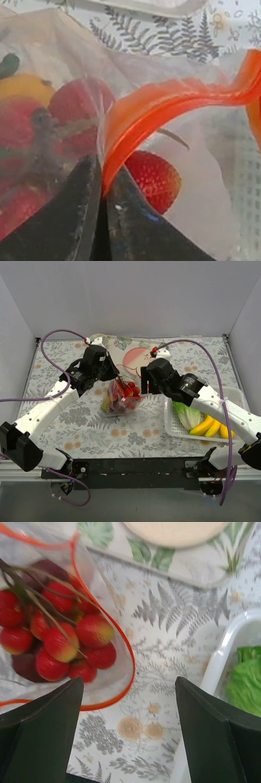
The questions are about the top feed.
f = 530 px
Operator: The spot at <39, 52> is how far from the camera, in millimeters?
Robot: 370
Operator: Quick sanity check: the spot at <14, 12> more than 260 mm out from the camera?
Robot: Yes.
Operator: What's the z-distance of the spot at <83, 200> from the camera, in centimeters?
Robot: 10.8
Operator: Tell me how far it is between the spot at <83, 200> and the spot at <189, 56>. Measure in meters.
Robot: 0.355
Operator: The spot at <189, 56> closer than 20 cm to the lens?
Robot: No.
